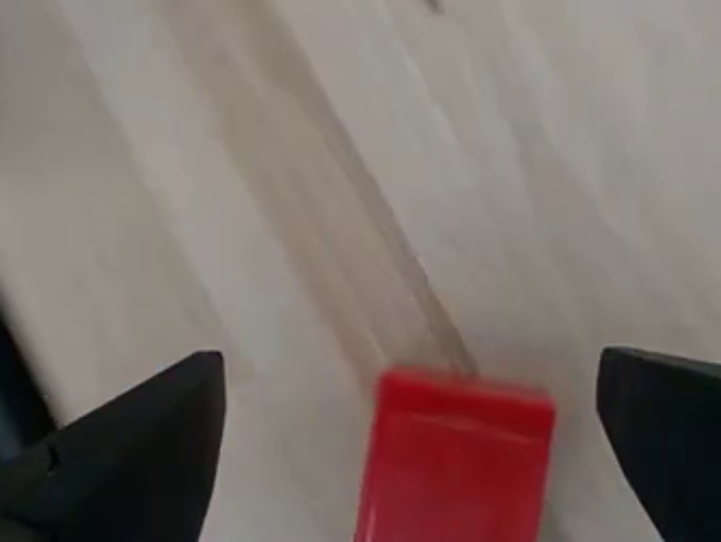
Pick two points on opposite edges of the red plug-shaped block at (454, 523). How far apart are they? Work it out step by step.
Real size ~ 3.4 cm
Edge pixels: (361, 509), (534, 536)
Size in pixels = sqrt((534 - 361)**2 + (536 - 509)**2) = 175 px
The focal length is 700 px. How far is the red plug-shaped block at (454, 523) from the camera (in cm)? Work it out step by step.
Distance = focal length * real size / size in pixels = 700 * 3.4 / 175 = 13.6 cm
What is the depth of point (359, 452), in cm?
15.7
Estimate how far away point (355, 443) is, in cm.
15.7
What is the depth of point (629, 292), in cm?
14.4
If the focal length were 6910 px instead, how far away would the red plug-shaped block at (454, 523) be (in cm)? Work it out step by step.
Distance = focal length * real size / size in pixels = 6910 * 3.4 / 175 = 134.3 cm
